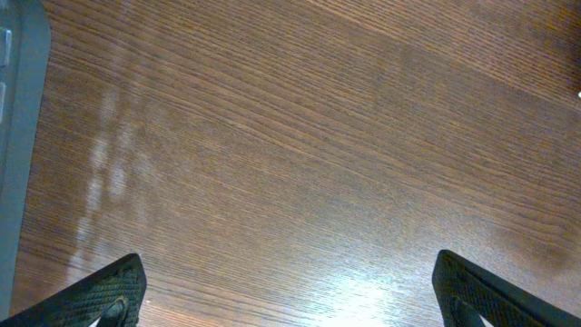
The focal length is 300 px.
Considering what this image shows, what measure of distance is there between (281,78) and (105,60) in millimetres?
132

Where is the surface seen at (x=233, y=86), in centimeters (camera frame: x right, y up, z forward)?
(-4.3, 5.8, 22.3)

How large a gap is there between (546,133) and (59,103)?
382mm

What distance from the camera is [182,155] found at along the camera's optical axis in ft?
0.770

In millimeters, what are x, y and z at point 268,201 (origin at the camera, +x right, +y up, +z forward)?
(-19, -30, 244)

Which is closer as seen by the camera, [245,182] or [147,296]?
[245,182]

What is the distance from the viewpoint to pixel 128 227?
248 mm

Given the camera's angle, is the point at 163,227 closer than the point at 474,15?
No

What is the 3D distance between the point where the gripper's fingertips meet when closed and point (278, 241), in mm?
160

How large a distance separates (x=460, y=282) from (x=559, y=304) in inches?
11.44

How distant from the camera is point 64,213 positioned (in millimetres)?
245

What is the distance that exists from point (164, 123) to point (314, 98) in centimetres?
11.8

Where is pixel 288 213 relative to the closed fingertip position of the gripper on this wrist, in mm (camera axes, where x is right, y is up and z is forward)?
(-1, -7, 151)

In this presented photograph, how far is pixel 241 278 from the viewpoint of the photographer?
10.22 inches

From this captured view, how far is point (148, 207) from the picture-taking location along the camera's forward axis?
0.802ft

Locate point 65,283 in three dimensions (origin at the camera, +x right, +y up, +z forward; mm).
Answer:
(-201, -107, 260)

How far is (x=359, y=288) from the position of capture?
0.263 m

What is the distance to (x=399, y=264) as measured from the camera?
258mm

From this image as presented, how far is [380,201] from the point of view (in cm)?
24.4

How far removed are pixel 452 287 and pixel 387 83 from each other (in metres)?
0.171

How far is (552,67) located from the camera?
221 millimetres

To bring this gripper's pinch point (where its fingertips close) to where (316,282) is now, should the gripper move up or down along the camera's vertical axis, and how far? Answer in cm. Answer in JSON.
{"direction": "down", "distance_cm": 7.2}

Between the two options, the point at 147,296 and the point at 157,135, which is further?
the point at 147,296

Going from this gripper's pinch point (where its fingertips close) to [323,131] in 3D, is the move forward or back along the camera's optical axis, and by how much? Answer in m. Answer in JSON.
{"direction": "forward", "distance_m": 0.136}

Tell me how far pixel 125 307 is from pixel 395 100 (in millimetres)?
211
